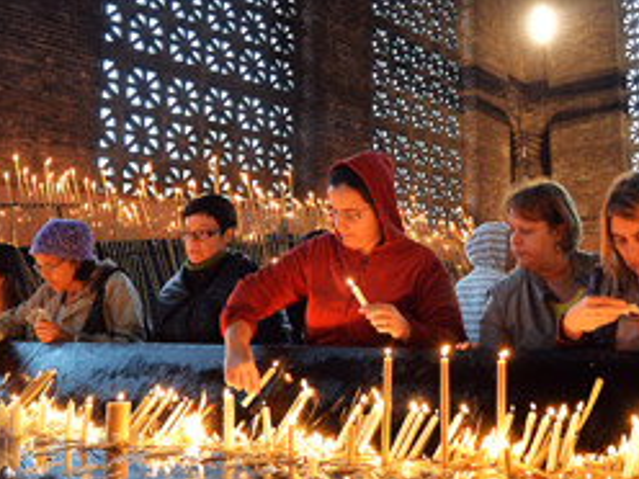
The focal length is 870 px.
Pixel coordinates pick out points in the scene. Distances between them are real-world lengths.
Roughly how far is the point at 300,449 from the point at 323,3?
10712 mm

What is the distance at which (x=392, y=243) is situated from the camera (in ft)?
10.0

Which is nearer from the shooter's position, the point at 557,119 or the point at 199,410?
the point at 199,410

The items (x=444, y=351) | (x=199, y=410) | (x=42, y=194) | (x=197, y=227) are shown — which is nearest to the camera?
(x=444, y=351)

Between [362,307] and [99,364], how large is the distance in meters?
0.86

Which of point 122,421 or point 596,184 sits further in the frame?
point 596,184

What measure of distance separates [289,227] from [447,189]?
5.28 m

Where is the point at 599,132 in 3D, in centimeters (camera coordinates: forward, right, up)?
(1564, 518, 198)

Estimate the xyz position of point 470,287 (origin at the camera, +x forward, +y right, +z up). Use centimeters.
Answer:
(482, 84, -25)

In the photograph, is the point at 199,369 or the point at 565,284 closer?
the point at 199,369

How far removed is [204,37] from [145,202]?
8.50 feet

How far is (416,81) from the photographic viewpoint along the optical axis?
1405 centimetres

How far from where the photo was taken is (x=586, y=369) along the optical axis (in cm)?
194

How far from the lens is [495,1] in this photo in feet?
52.3

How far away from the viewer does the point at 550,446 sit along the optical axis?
1783mm

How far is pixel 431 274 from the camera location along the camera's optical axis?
3.04 meters

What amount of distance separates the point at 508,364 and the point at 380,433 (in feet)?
1.25

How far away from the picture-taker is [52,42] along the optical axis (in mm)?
8866

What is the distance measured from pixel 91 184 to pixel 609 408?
7.74 m

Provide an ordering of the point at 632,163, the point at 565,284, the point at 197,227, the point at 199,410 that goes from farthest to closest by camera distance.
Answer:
the point at 632,163 → the point at 197,227 → the point at 565,284 → the point at 199,410

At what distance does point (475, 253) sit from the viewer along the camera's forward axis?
16.0ft

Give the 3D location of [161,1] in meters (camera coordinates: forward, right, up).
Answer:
(10.16, -1.86, 2.82)

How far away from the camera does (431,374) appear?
7.27 ft
